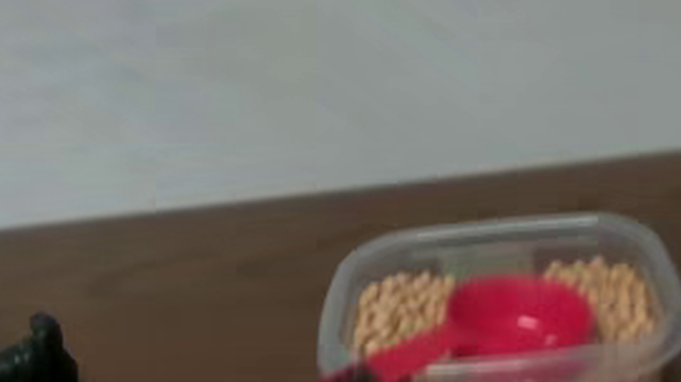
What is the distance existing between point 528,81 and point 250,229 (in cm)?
23.6

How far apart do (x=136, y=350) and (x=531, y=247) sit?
0.247m

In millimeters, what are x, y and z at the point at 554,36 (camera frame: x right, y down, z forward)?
(159, -115, 585)

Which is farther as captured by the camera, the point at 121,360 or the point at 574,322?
the point at 121,360

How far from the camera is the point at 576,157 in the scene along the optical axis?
2.056 ft

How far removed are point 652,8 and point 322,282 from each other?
0.307 metres

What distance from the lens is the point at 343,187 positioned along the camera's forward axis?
0.659m

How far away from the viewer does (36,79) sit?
2.104ft

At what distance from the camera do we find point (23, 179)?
680 mm

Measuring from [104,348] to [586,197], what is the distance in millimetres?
330

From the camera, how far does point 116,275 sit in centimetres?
60.6

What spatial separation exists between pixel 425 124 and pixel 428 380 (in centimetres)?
33.2

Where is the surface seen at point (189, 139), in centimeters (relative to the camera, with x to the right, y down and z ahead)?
(-11.3, -4.1, 65.2)

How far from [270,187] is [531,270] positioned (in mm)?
299

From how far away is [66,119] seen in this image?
2.145 ft

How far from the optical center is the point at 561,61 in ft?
1.948

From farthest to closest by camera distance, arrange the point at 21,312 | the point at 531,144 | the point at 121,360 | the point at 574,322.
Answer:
the point at 531,144
the point at 21,312
the point at 121,360
the point at 574,322

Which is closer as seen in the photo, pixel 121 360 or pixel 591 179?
pixel 121 360

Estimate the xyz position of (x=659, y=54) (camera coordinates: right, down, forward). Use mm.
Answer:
(241, -102, 582)

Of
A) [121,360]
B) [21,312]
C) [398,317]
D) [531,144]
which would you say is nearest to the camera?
[398,317]

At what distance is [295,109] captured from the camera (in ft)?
2.075

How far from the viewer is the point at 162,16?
610 mm
